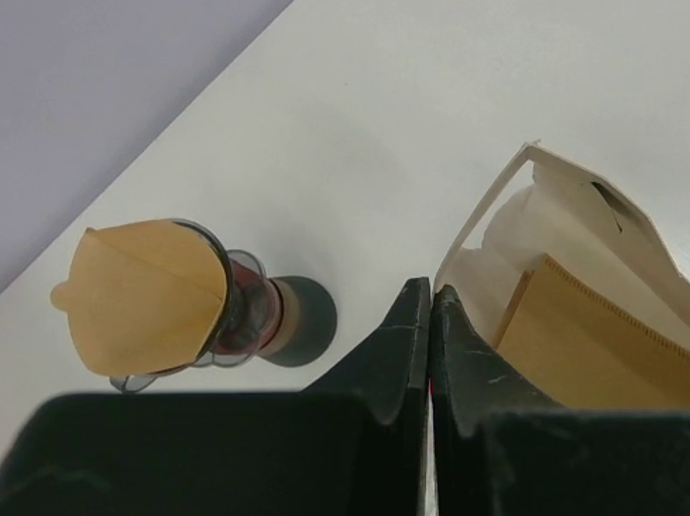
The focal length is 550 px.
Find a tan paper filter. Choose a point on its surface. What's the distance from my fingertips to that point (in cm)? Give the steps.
Where the fingertips would meet: pixel (429, 298), depth ≈ 14.9 cm
Tan paper filter: pixel (141, 296), depth ≈ 36.1 cm
Ahead = object depth - fingertip depth = 36.1 - 14.9 = 21.2 cm
Right of the fingertips ≈ -18.9 cm
Down from the fingertips ≈ 2.6 cm
Distance = √(ahead² + right² + down²) = √(21.2² + (-18.9)² + 2.6²) = 28.5 cm
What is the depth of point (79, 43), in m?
0.52
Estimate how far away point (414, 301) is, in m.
0.13
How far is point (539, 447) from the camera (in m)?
0.03
